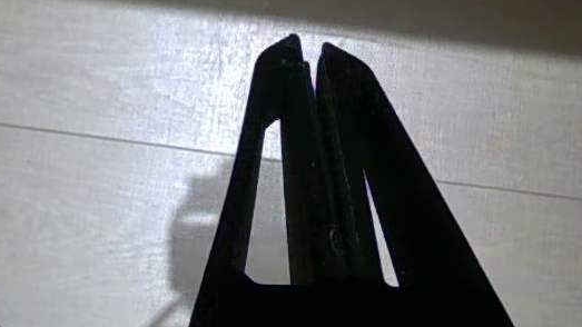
The 3D distance between pixel (189,192) and pixel (559,180) comes to 31.7 cm.
Looking through the camera, pixel (427,125) is about 62.6 cm away.
Seen from the camera, pixel (559,180) lies at a depth of 62.9 cm.
Pixel (49,7) lies at a distance from pixel (500,50) of about 40.0 cm.
Pixel (184,169) sits 60.9 cm from the camera.
Measured point to point, pixel (31,131) and pixel (427,125) are 34.1 cm apart.
